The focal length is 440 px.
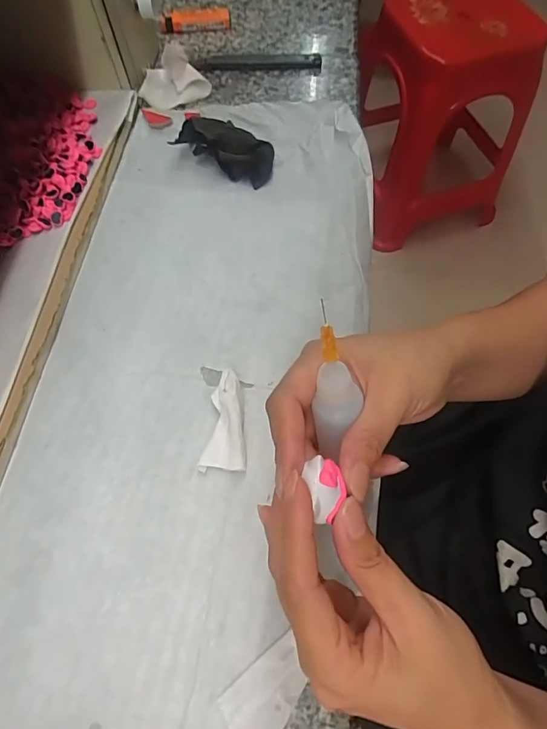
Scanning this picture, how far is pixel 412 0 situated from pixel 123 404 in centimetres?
119.2

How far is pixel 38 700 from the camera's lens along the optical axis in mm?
236

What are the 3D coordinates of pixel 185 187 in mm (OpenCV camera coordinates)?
(-80, -161, 402)

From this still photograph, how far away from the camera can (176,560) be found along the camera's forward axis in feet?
0.87

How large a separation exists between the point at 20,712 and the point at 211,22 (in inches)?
25.13

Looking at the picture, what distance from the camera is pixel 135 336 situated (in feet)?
1.08

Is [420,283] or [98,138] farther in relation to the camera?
[420,283]

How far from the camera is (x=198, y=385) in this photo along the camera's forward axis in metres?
0.31

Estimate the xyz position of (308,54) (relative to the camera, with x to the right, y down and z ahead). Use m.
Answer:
(0.039, -0.338, 0.481)

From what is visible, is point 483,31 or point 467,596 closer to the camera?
point 467,596

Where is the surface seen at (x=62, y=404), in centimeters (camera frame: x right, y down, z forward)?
(-14.9, 2.8, 31.2)

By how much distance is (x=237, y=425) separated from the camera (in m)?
0.29

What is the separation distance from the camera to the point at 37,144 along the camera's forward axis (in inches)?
14.78

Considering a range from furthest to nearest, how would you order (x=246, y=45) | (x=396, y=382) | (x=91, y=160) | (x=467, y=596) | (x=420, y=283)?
1. (x=420, y=283)
2. (x=246, y=45)
3. (x=91, y=160)
4. (x=467, y=596)
5. (x=396, y=382)

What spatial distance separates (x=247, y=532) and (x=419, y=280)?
1.37 metres

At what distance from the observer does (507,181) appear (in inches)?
54.53

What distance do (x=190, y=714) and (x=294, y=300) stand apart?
266mm

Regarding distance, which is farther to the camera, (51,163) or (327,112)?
(327,112)

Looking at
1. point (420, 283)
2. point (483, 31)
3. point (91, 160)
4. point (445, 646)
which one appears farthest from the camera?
point (420, 283)

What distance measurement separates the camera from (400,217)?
1.26 metres

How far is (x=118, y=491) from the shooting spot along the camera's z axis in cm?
28.5

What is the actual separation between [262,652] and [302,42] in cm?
58.3

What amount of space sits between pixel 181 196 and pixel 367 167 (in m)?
0.17
